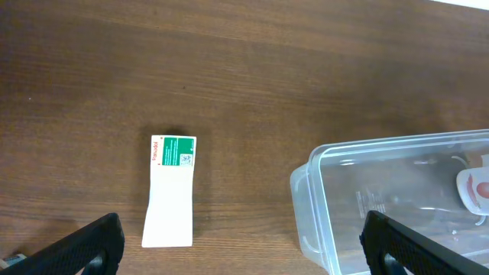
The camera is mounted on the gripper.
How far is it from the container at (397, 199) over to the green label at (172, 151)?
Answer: 0.310 meters
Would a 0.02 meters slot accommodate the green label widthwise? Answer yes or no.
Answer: no
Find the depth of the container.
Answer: 0.343 meters
